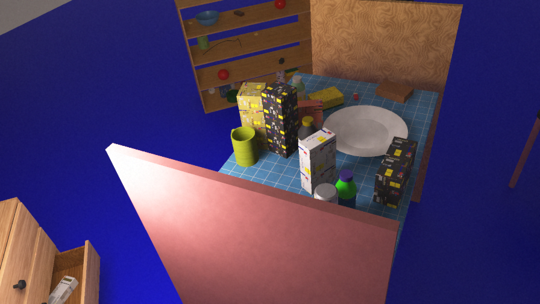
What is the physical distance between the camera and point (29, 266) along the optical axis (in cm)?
124.4

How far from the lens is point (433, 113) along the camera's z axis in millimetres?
1246

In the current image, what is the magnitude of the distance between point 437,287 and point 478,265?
22.0 cm

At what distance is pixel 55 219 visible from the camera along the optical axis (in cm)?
214.6

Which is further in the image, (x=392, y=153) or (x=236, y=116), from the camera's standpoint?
(x=236, y=116)

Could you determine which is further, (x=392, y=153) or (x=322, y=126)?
(x=322, y=126)

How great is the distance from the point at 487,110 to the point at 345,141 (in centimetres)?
174.5

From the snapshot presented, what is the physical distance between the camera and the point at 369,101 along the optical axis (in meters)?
1.330

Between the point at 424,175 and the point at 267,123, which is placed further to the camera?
the point at 424,175

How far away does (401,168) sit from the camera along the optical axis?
93.8cm

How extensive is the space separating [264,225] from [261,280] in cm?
20.3

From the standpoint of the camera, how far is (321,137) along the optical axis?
96.5cm

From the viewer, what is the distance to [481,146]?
7.306 ft

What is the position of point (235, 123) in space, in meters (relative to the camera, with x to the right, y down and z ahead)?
(-0.236, -0.195, 2.644)

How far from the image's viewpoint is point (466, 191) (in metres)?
1.990

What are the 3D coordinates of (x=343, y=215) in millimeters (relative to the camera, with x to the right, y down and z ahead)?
(108, 93, 571)

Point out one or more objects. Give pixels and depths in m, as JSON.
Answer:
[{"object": "bottle", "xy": [346, 189], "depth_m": 0.889}, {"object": "box", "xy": [281, 118], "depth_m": 1.060}]

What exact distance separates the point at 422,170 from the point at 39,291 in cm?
161.1
